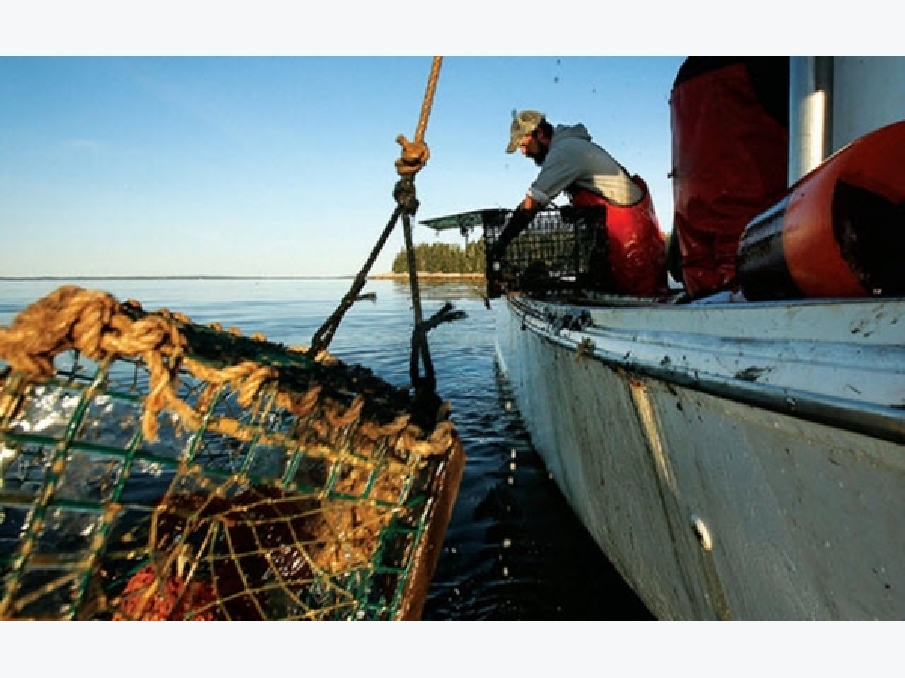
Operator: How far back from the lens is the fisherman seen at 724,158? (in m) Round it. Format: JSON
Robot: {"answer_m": 2.05}
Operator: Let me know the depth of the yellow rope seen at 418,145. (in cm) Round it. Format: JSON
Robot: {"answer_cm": 136}
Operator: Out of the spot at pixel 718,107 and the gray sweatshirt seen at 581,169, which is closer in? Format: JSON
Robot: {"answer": "spot at pixel 718,107"}
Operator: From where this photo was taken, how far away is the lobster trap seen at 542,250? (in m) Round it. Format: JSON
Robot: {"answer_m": 2.93}
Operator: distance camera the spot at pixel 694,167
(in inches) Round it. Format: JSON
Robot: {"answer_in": 84}
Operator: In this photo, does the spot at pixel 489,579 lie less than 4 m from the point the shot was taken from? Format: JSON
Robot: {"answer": true}
